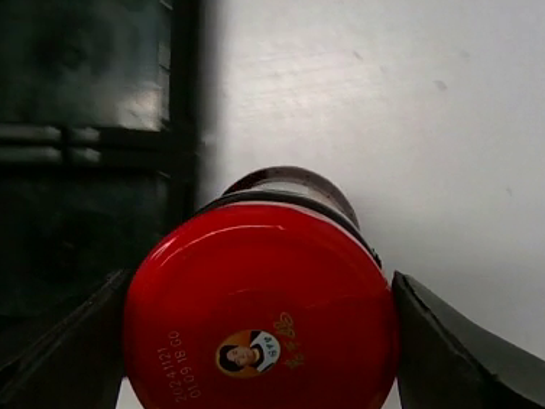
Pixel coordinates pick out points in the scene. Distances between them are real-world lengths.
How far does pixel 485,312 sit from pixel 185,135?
205 millimetres
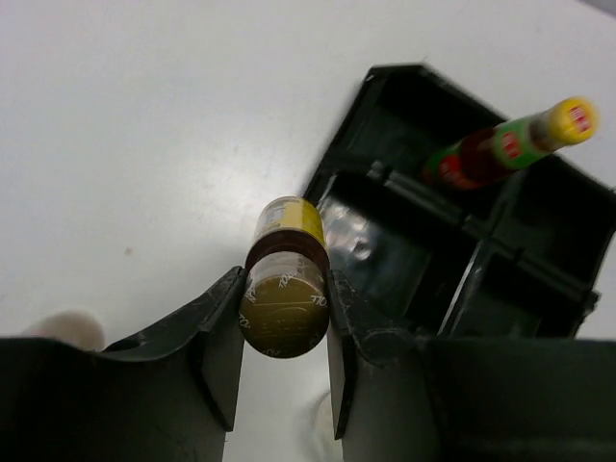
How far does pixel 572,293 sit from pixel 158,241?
429 millimetres
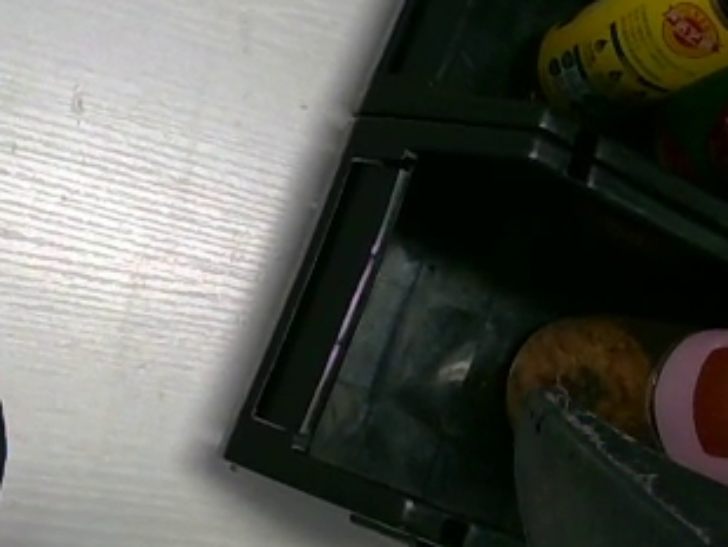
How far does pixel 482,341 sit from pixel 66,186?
159 millimetres
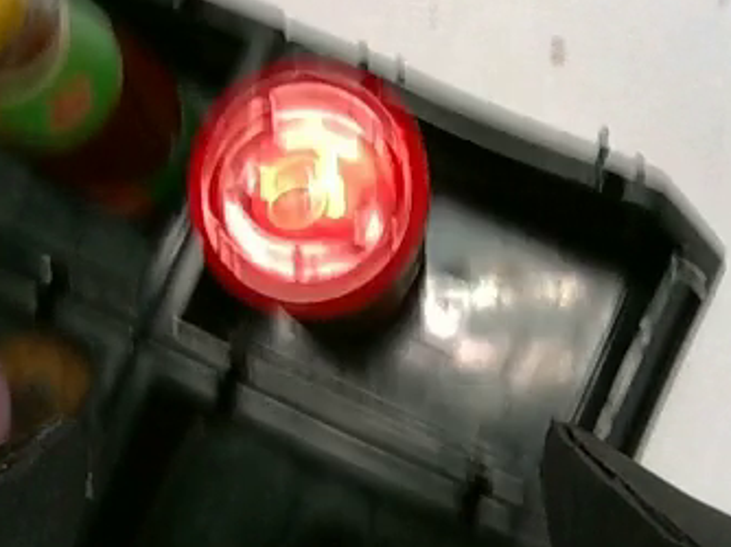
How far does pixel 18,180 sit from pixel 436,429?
215 millimetres
